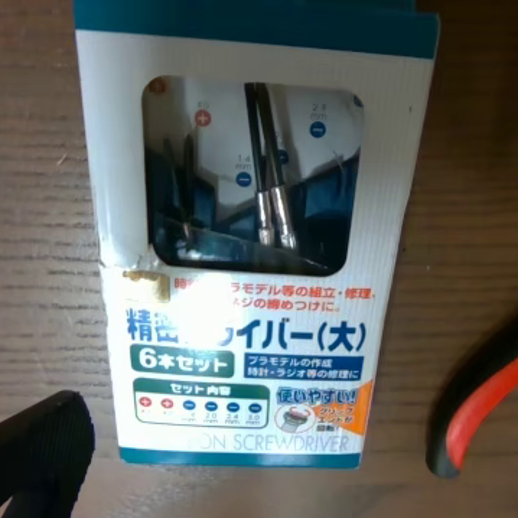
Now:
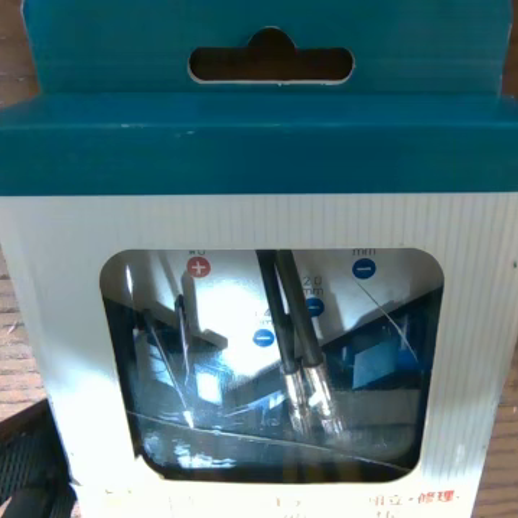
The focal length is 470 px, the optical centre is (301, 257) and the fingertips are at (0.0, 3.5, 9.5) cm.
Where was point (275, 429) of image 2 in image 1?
[247, 233]
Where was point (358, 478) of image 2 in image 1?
[301, 271]
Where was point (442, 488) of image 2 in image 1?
[362, 286]
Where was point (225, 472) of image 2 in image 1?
[209, 263]
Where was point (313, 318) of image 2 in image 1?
[282, 164]
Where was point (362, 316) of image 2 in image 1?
[315, 168]
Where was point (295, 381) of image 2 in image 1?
[264, 199]
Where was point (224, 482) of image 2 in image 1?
[207, 269]
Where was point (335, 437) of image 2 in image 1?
[289, 245]
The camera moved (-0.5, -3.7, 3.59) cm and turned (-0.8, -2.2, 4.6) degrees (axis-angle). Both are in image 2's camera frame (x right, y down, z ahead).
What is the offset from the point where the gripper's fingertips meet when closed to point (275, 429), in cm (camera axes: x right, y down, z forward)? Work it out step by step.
In image 1: (247, 233)
Lens distortion: small
Corrected for the turn = (247, 233) rotated by (0.8, 2.2, -4.6) degrees = (263, 230)
Disparity in y = 230 - 429 = -199 px
Pixels from centre = 230 - 257 = -27 px
Depth = (focal length × move down - pixels from centre × move ahead) / disparity = (470 × (-3.7) - (-27) × 3.59) / (-199) = (-1739 - (-96.93)) / (-199) = -1642.07 / (-199) = 8.3 cm
Right of the camera = (x - centre x) × depth / focal length = (275 - 301) × 8.3 / 470 = -0.5 cm
Down from the camera = (y - centre y) × depth / focal length = (429 - 257) × 8.3 / 470 = 3.0 cm
From the fingertips = (right, down, depth) - fingertips = (-0.5, 3.0, 8.3) - (0.0, 3.5, 9.5) = (-0.5, -0.5, -1.2) cm
Between the fingers? yes
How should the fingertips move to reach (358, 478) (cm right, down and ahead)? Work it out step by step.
In image 1: (301, 271)
Lens distortion: small
Corrected for the turn = (301, 271) rotated by (0.8, 2.2, -4.6) degrees = (320, 264)
Disparity in y = 264 - 478 = -214 px
Pixels from centre = 264 - 257 = 7 px
Depth = (focal length × move down - pixels from centre × move ahead) / disparity = (470 × (-3.7) - 7 × 3.59) / (-214) = (-1739 - 25.13) / (-214) = -1764.13 / (-214) = 8.2 cm
Right of the camera = (x - centre x) × depth / focal length = (358 - 301) × 8.2 / 470 = 1.0 cm
Down from the camera = (y - centre y) × depth / focal length = (478 - 257) × 8.2 / 470 = 3.9 cm
From the fingertips = (right, down, depth) - fingertips = (1.0, 3.9, 8.2) - (0.0, 3.5, 9.5) = (1.0, 0.4, -1.3) cm
Between the fingers? yes
